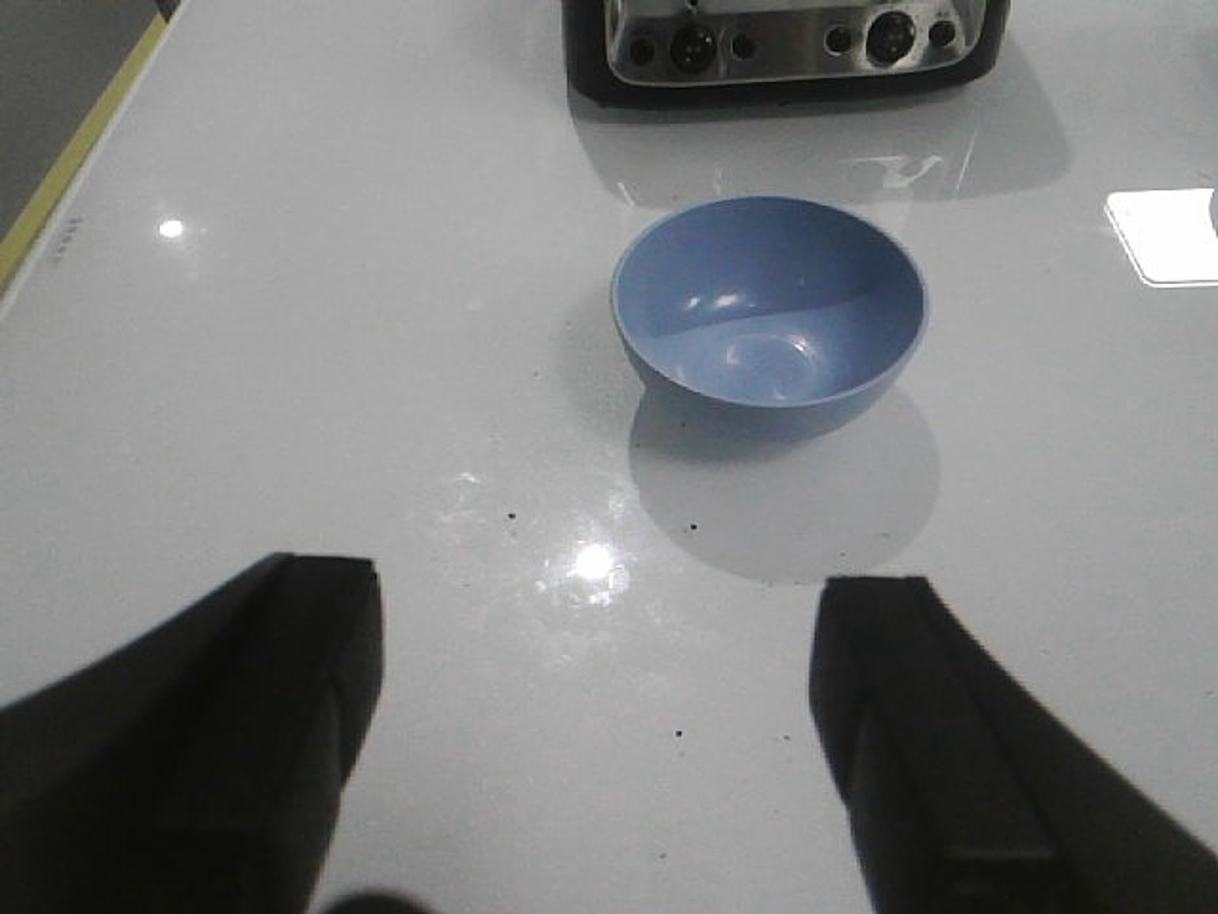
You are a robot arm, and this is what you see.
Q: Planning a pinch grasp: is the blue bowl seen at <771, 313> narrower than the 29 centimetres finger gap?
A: Yes
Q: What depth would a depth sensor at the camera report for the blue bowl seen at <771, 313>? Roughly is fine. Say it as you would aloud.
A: Forty-six centimetres
